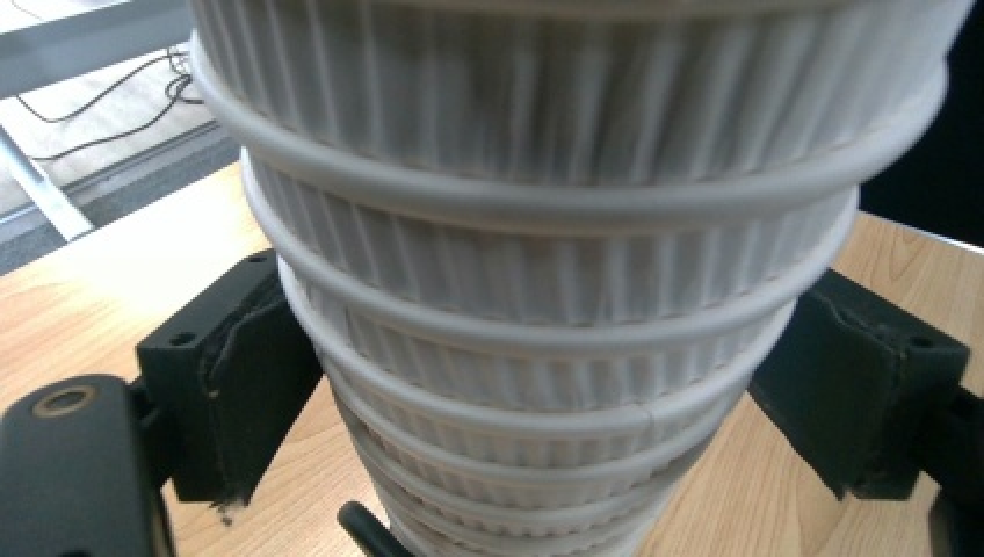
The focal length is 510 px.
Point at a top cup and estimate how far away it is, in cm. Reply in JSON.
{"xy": [530, 91], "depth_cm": 3.4}
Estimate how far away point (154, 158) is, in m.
1.553
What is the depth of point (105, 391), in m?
0.065
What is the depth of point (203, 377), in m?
0.068
